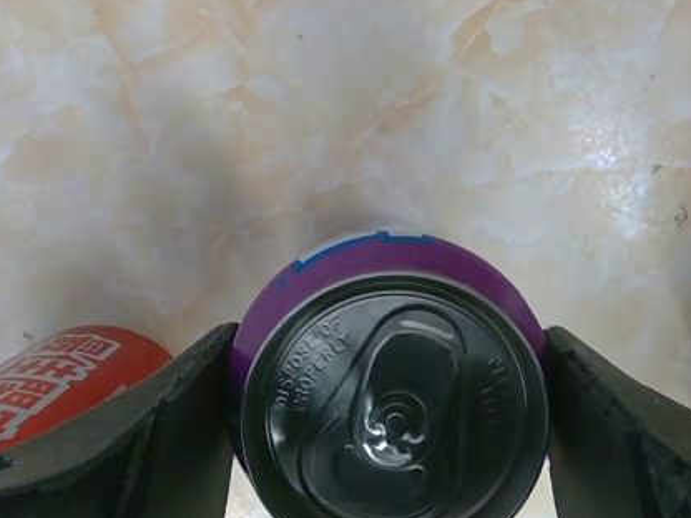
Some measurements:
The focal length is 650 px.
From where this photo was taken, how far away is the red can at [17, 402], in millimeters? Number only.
154
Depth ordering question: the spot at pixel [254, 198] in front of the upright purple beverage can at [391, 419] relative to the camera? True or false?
False
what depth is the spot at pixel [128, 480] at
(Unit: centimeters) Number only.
8.2
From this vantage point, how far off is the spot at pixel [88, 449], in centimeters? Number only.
8.4
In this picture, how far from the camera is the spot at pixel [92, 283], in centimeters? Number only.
22.7
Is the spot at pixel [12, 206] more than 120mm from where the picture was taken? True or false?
True
